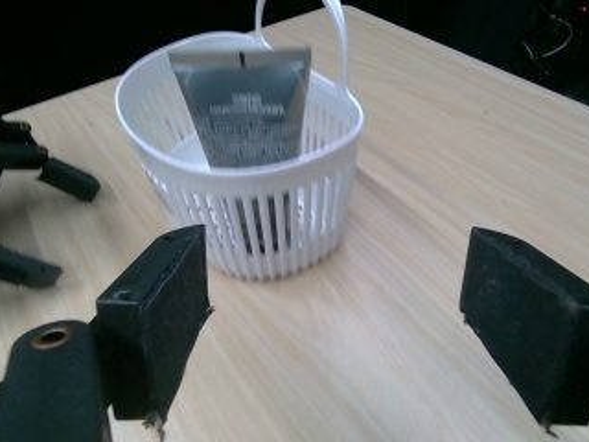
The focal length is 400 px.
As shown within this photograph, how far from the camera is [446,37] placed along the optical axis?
53.27 inches

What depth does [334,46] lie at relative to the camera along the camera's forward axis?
48.9cm

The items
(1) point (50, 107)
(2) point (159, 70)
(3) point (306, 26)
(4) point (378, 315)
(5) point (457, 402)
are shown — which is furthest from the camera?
(3) point (306, 26)

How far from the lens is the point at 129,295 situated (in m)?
0.068

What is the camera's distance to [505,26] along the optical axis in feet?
3.935

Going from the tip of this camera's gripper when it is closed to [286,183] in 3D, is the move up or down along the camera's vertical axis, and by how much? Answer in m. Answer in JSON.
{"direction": "up", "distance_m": 0.025}

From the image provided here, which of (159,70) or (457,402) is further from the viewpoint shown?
(159,70)

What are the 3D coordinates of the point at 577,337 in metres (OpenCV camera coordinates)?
(0.047, 0.019, 0.066)

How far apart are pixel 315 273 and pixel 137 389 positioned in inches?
8.08

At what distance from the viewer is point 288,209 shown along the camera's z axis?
21.6cm

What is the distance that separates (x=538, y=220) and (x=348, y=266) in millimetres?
149

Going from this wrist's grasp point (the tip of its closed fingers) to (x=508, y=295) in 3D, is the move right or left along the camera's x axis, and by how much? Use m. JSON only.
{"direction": "right", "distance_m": 0.035}

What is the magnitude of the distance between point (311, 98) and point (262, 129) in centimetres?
7.1

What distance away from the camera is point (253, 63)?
18.1cm

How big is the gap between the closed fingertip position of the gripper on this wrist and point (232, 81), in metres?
0.108

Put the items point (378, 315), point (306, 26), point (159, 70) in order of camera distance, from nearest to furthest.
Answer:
point (378, 315) < point (159, 70) < point (306, 26)

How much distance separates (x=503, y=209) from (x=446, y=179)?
0.160ft

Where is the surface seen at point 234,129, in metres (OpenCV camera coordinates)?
(-0.029, -0.045, 0.198)

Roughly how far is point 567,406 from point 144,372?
0.074 m

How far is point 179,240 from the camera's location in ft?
0.292

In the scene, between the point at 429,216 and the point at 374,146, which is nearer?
the point at 429,216

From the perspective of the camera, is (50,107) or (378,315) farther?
(50,107)

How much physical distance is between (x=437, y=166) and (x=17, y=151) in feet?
1.045

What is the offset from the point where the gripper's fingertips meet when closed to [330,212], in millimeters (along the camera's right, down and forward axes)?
(12, -11, 124)

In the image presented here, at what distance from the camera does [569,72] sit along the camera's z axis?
1.521 metres

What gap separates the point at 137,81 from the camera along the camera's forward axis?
0.258 meters

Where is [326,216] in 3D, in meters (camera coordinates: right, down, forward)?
(0.019, -0.003, 0.236)
